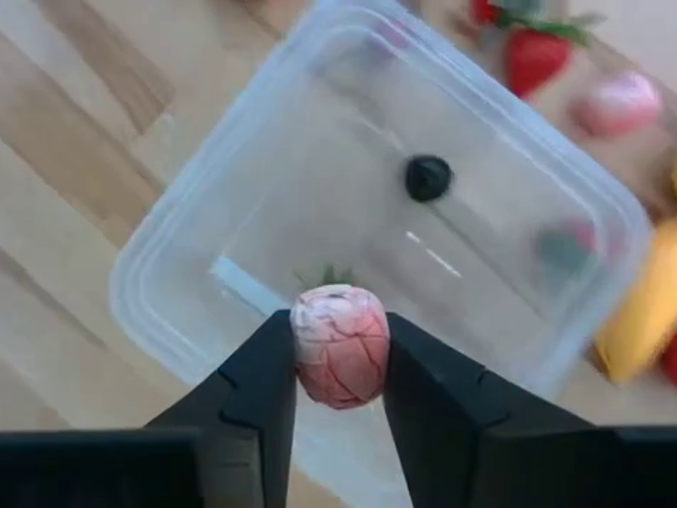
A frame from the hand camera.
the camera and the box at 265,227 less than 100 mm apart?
No.
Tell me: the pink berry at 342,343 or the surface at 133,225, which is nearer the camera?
The pink berry at 342,343.
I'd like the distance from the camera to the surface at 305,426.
~252 mm.
